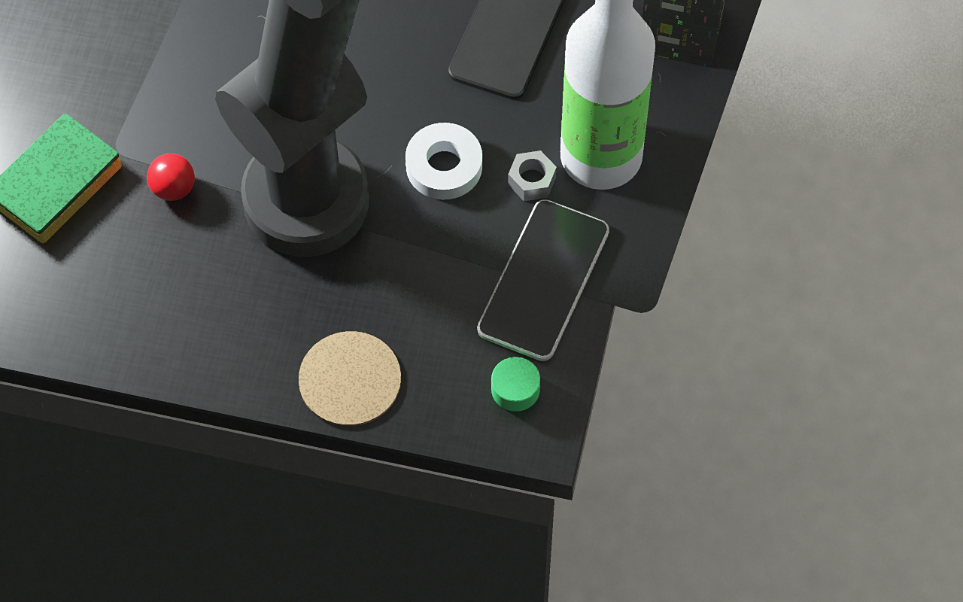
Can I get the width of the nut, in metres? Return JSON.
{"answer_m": 0.04}

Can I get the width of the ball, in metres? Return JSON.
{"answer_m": 0.04}

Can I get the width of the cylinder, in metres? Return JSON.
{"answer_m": 0.04}

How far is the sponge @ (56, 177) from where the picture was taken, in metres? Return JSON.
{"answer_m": 2.14}

